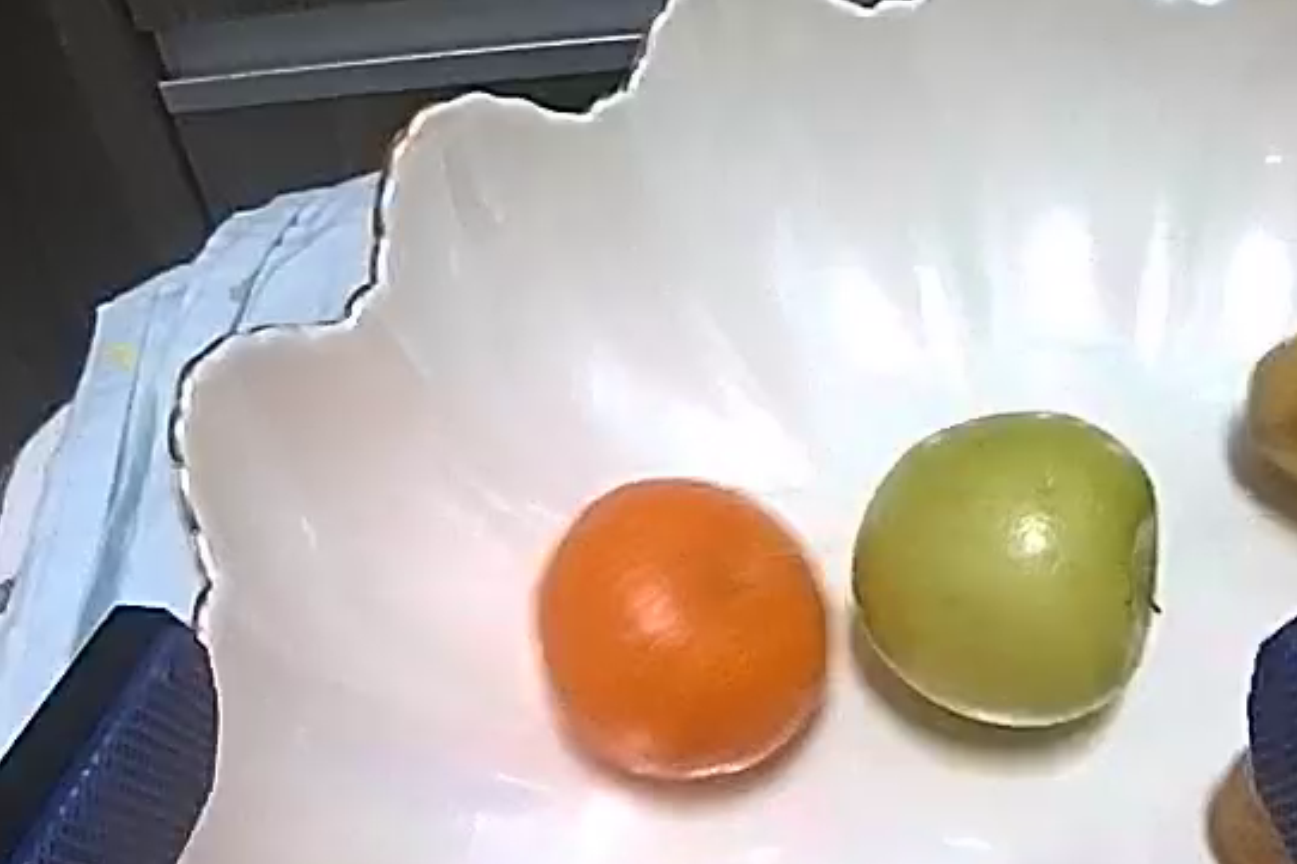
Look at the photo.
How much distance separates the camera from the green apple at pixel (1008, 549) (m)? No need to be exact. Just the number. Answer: 0.20
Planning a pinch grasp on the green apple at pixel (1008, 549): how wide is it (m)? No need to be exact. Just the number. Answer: 0.04
